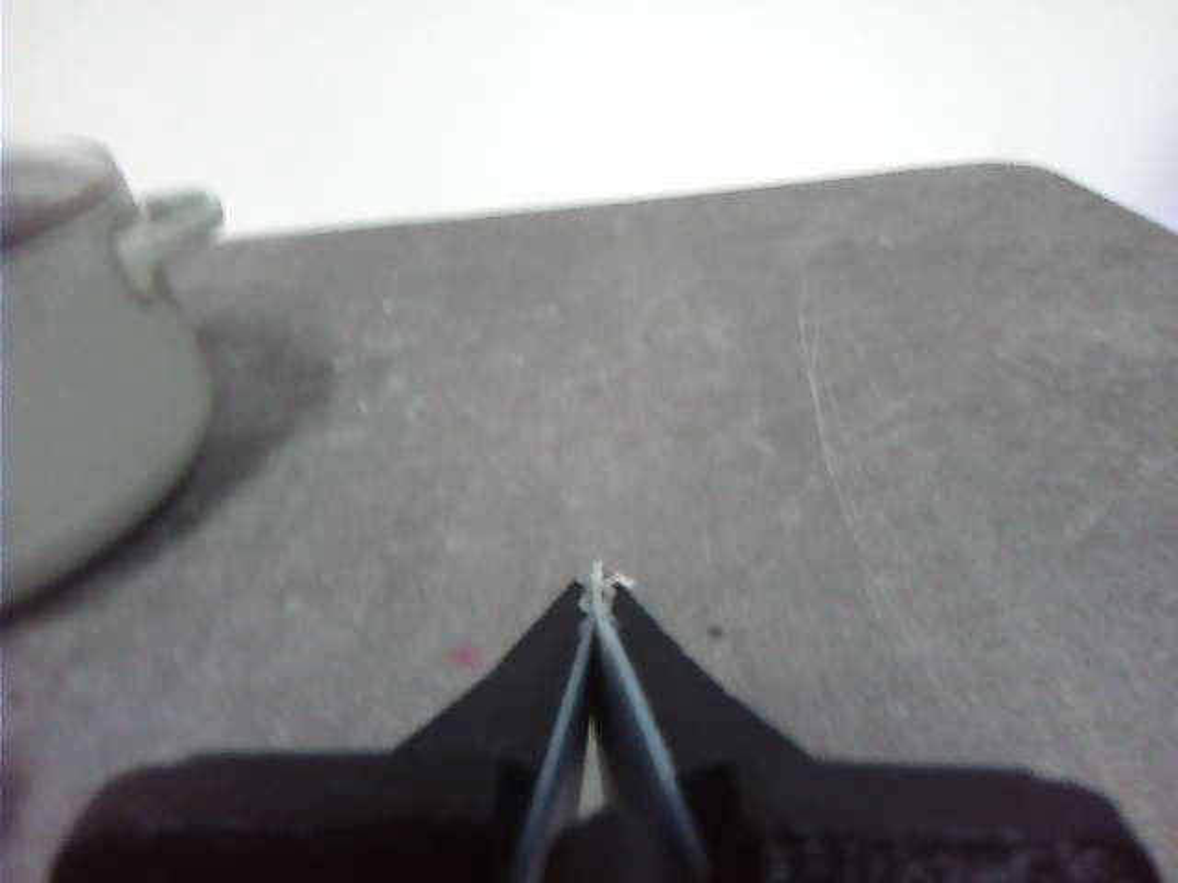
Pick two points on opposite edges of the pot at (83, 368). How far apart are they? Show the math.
Actual size ≈ 16.8 cm
Edges: (110, 159), (110, 545)
Size in pixels = 545 − 159 = 386 px
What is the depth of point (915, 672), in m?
0.274
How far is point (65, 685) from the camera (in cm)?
29.7
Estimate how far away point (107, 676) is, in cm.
29.9
